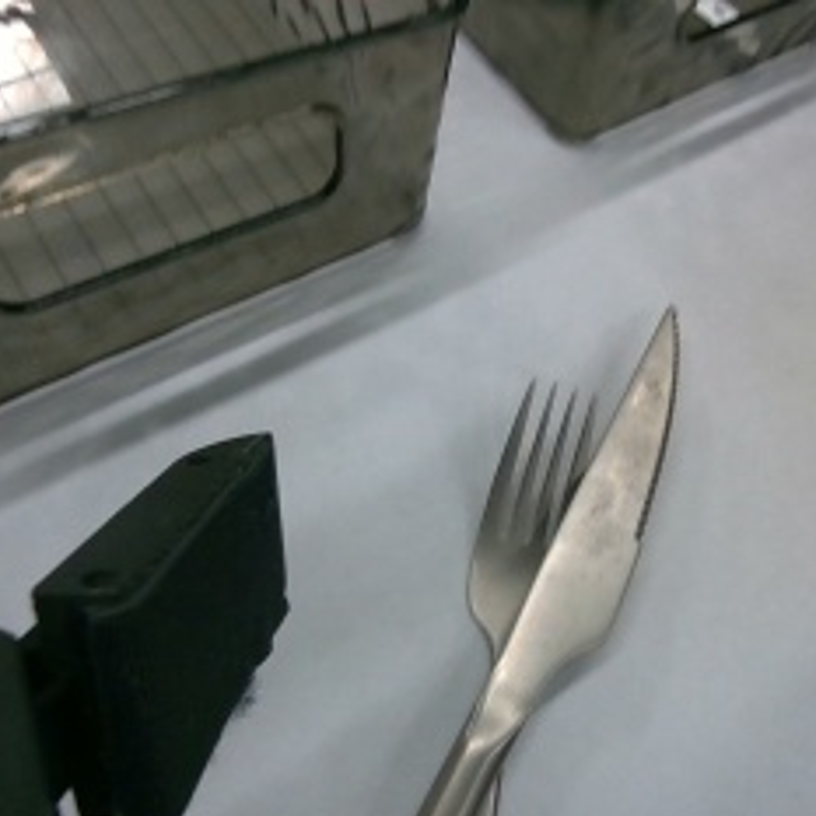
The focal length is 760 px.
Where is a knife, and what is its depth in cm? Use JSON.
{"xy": [579, 586], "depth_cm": 18.0}
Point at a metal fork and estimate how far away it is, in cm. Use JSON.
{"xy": [527, 499], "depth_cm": 19.5}
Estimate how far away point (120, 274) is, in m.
0.17
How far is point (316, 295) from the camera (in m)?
0.21
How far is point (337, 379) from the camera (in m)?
0.20
